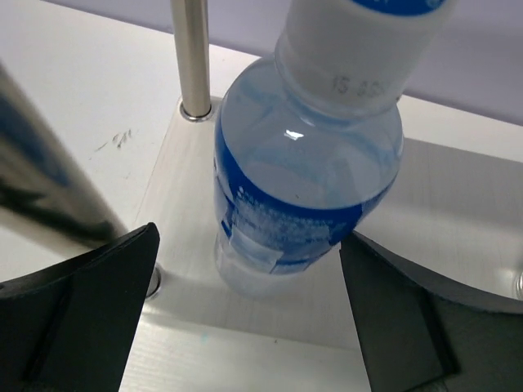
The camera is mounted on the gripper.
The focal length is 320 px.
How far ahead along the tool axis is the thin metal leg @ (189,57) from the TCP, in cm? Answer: 14.8 cm
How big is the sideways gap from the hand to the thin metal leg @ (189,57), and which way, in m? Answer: left by 0.048 m
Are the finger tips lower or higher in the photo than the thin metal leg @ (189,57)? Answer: lower
